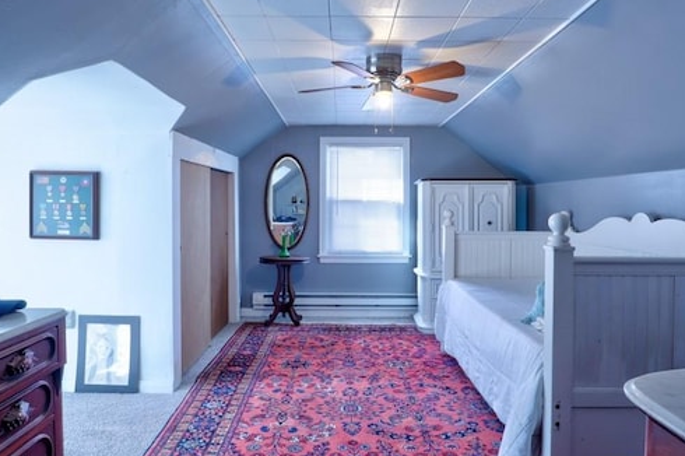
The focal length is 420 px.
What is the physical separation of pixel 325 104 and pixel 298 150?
1.11 metres

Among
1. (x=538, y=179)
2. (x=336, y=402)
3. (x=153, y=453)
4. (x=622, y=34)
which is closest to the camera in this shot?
(x=622, y=34)

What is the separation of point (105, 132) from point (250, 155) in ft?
7.00

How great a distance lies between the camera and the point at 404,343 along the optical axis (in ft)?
13.5

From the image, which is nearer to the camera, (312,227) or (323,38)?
(323,38)

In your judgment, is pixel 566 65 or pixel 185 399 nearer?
pixel 566 65

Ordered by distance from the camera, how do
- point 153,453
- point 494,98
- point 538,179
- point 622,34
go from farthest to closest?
point 538,179 > point 494,98 > point 153,453 > point 622,34

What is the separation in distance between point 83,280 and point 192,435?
1.36 m

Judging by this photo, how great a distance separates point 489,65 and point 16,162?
11.0 feet

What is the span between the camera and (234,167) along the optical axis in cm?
465

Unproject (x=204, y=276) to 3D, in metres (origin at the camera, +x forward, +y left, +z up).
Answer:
(3.82, 1.25, -0.43)

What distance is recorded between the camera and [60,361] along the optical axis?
146cm

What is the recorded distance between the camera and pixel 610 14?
76.6 inches

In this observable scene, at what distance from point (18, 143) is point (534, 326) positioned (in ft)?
11.6

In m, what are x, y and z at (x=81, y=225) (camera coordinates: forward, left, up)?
(2.93, 1.83, 0.02)

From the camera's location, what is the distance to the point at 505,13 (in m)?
2.12

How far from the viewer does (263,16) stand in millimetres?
2139

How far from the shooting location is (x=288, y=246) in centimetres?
497

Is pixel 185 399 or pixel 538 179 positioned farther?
pixel 538 179

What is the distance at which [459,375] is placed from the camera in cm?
338

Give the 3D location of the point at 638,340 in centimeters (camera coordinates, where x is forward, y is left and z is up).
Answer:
(178, -121, -46)

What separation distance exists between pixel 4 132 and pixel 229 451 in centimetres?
259

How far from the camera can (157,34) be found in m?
1.96
